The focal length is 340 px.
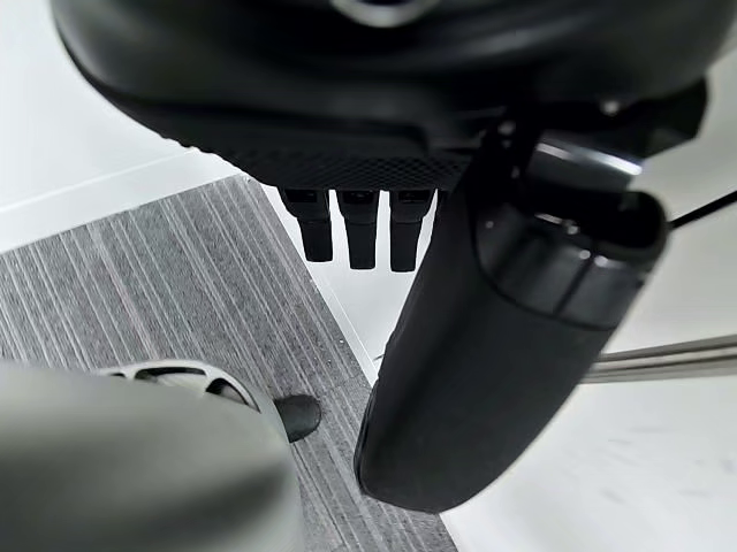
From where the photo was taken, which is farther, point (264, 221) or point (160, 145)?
point (264, 221)

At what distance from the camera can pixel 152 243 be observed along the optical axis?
578 millimetres

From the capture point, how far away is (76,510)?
0.123m

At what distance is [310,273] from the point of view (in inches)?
24.49

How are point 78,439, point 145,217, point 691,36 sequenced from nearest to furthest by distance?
point 691,36 < point 78,439 < point 145,217

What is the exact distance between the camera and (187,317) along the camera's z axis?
0.559 meters

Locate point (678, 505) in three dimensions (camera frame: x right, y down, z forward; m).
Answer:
(0.118, 0.086, 0.138)

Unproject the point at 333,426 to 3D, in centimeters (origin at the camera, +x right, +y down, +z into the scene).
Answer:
(-8.7, 21.9, 56.4)

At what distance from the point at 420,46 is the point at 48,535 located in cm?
17.5

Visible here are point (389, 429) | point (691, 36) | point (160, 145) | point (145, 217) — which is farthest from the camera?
point (145, 217)

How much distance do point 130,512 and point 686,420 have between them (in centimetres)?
21.2

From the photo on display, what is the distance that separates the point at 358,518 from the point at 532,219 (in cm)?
61.8

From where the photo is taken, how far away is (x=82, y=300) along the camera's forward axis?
535mm

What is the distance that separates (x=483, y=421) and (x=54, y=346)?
2.265 ft

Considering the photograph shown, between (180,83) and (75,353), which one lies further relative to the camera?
(75,353)

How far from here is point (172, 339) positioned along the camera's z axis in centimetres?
54.6

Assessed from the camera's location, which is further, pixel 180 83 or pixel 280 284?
pixel 280 284

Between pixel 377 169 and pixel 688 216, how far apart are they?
0.295 ft

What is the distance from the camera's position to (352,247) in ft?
0.491

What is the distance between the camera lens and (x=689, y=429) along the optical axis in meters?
0.119

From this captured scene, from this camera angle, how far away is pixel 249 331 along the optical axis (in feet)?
1.881

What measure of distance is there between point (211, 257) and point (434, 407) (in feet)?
2.050

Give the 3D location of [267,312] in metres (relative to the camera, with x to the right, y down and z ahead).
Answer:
(-0.204, 0.033, 0.589)
